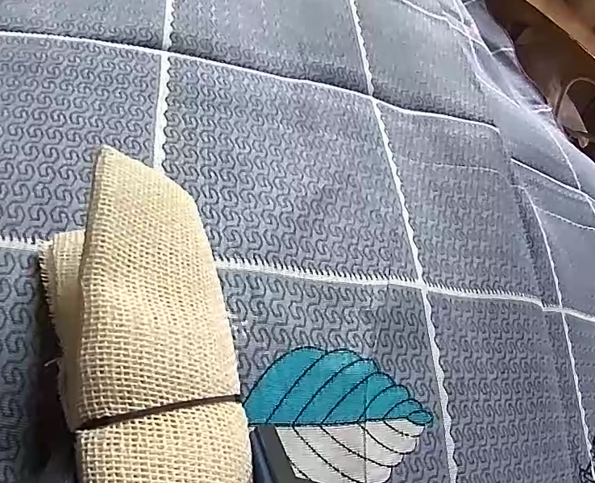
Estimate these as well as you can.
### How far does the grey checked bedspread at (334, 107) lie from the point of view of this shot?
It's 9.1 inches away.

### Quick one: depth of point (164, 83)?
It's about 7.6 inches away.

### Give an estimate of the distance between the grey checked bedspread at (334, 107) and the folded beige burlap cloth at (148, 341).
Somewhere around 6.5 inches.

### At what distance from the camera does the folded beige burlap cloth at (148, 341) appear?
Its depth is about 3.8 inches.

### What distance is point (513, 135) from the camera at?
It's about 12.6 inches away.

### Not the pixel distance, the real one: how far is point (513, 135) from point (162, 470)?
I'd say 12.5 inches.

### Relative to point (258, 93), how far back does point (259, 14) sit?
Depth difference is 1.3 inches.

### From this vantage point, how far off is point (572, 108)?
Its depth is about 33.4 inches.

